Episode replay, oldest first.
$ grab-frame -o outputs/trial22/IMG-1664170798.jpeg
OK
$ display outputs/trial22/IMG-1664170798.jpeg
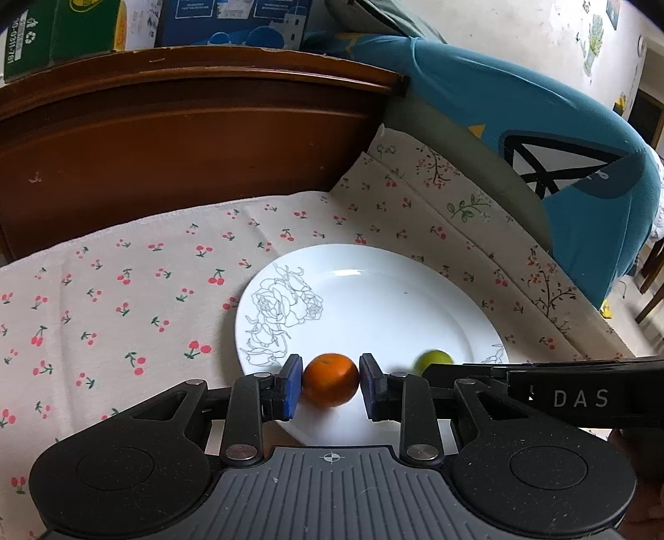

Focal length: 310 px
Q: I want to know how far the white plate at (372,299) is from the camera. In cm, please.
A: It's about 25.0 centimetres away.
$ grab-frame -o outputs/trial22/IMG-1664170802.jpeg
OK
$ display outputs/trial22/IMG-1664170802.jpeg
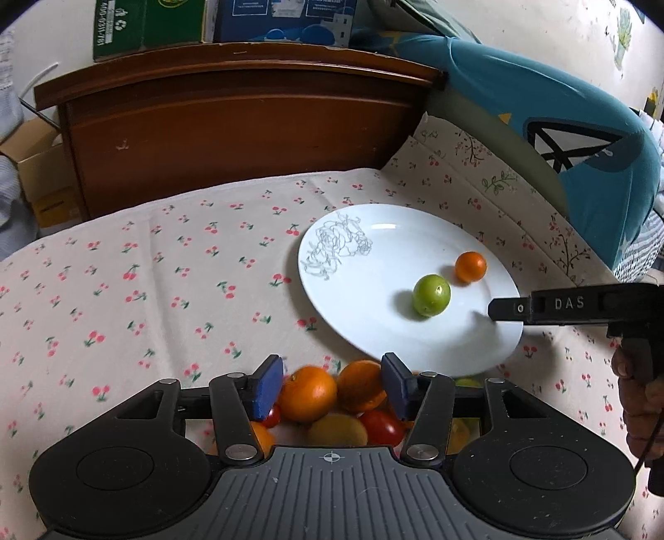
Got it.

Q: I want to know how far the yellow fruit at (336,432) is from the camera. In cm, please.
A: The depth is 13.9 centimetres.
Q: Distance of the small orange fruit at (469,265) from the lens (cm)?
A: Roughly 25.7 centimetres.
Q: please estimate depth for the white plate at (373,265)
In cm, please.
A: It's roughly 26.6 centimetres from the lens.
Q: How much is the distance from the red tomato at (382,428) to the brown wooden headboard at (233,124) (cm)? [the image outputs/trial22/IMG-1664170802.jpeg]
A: I get 32.0 centimetres.
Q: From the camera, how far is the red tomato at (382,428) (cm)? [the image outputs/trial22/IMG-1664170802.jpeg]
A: About 14.6 centimetres.
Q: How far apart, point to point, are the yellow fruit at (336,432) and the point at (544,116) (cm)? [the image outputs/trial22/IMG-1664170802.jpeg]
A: It's about 34.6 centimetres.
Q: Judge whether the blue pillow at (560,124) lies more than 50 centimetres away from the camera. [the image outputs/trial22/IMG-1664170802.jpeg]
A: No
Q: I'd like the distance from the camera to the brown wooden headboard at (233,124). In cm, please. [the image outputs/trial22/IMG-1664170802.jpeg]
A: 29.4 centimetres or so.
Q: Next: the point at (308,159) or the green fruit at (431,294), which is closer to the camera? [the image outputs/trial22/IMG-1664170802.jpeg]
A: The green fruit at (431,294) is nearer.
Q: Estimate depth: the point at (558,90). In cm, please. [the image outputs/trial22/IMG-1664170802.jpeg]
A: The camera is 20.6 centimetres from the point at (558,90).
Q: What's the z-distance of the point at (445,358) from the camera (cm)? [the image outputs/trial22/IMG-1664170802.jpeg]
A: Estimated at 20.4 centimetres.
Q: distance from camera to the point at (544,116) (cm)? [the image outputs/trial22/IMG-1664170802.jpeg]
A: Roughly 23.2 centimetres from the viewpoint.
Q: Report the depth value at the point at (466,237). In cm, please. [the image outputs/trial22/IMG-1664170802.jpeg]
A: The depth is 31.2 centimetres.
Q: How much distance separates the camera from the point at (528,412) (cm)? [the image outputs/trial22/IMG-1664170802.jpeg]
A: Close to 7.1 centimetres.
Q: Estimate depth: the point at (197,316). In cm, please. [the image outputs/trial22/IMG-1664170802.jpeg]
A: Roughly 20.5 centimetres from the viewpoint.
